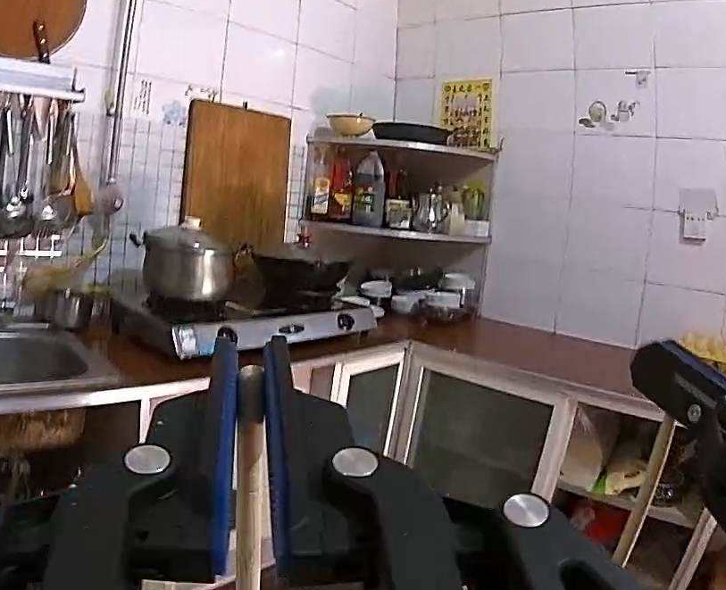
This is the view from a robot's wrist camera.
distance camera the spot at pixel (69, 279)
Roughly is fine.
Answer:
1.4m
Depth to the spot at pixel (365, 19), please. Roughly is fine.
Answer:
2.2m
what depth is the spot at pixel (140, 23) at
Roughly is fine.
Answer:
1.4m
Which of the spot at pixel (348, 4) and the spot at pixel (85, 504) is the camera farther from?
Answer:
The spot at pixel (348, 4)
